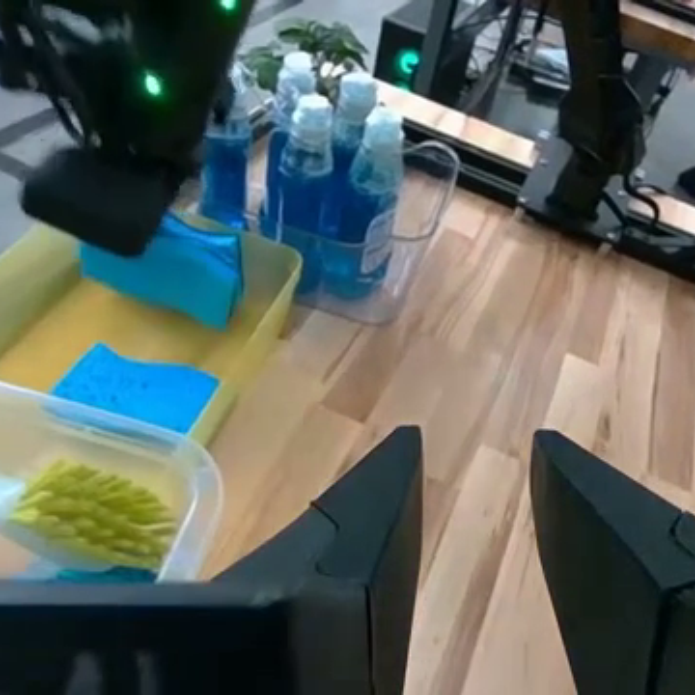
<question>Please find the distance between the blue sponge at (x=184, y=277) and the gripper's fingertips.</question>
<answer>approximately 44 cm</answer>
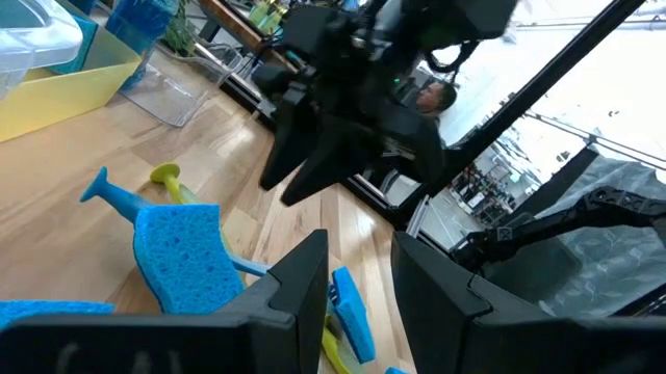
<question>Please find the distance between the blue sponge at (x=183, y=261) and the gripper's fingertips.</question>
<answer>approximately 19 cm</answer>
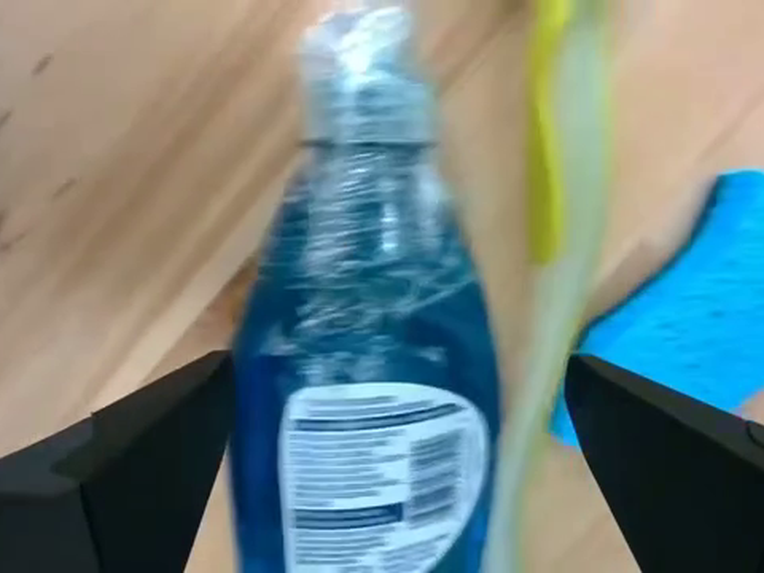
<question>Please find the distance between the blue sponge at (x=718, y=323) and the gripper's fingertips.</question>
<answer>approximately 12 cm</answer>
